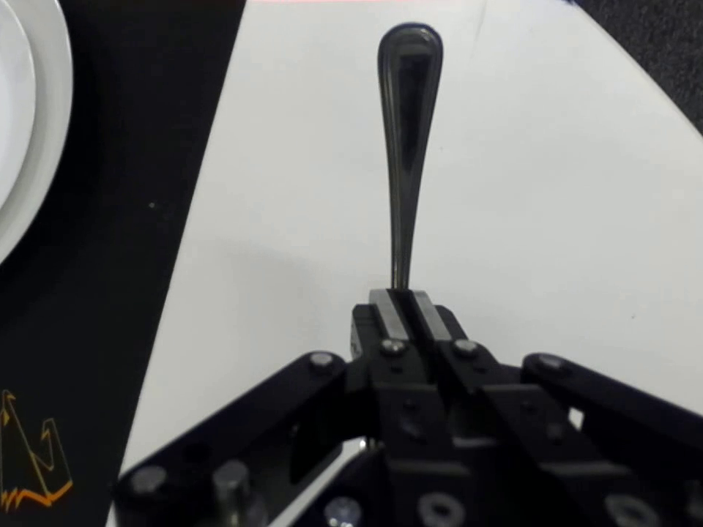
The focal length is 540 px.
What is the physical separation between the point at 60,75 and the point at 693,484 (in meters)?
0.308

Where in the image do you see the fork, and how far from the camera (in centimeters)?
(404, 160), 17.2 centimeters

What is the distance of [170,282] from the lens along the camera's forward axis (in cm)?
27.4

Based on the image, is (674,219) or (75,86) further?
(75,86)

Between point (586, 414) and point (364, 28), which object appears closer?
point (586, 414)

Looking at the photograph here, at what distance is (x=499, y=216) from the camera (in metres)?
0.249

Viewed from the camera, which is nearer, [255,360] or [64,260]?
[255,360]

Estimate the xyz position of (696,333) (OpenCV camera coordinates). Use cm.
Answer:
(14.1, 2.9, 23.2)

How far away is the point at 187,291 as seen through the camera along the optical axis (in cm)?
27.3

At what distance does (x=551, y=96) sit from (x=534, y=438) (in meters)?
0.196

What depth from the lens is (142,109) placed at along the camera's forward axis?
286 mm

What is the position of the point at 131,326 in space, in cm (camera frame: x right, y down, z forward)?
(-11.7, 3.3, 27.6)

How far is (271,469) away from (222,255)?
0.184 metres

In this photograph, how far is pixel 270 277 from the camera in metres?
0.265

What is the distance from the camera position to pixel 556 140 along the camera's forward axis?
0.248 m

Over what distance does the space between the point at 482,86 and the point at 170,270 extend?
0.586ft

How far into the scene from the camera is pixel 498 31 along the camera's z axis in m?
0.256

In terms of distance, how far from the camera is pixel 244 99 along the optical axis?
0.276 meters
